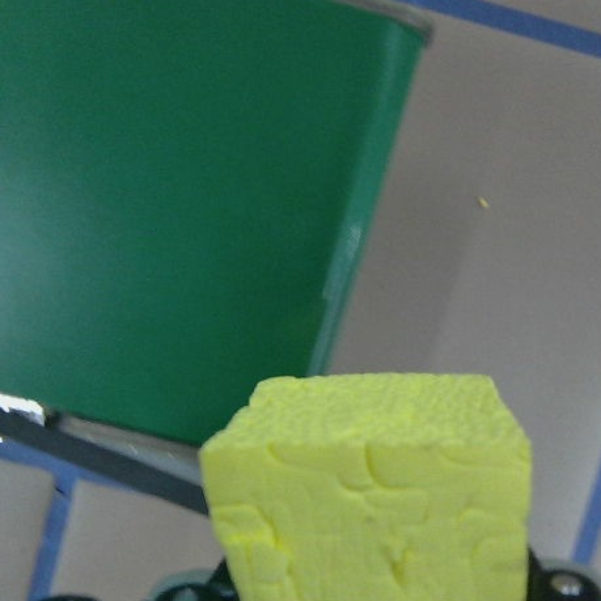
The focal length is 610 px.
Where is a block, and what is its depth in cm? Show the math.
Location: (371, 489)
Endpoints: (207, 499), (530, 499)
Span in the image = 530 - 207 = 323 px
Actual span ≈ 5.6 cm
Distance from the camera = focal length * actual span / span in the image = 610 * 5.6 / 323 = 10.6 cm
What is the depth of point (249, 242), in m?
0.201
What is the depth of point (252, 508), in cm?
10.8
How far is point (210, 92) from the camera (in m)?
0.196
